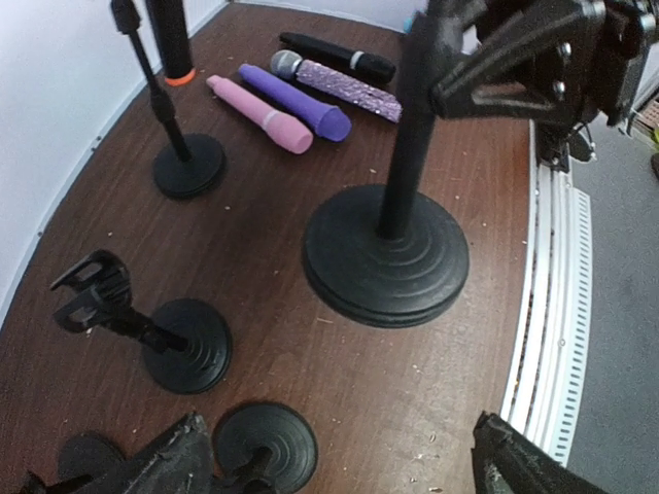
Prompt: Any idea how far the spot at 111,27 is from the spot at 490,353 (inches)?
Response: 30.2 in

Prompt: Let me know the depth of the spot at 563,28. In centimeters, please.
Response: 9.7 cm

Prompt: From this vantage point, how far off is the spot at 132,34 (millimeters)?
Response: 240 mm

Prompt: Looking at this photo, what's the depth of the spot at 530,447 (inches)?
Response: 2.7 in

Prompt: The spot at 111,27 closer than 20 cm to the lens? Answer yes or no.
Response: no

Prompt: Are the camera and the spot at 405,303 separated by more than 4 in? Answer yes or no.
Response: yes

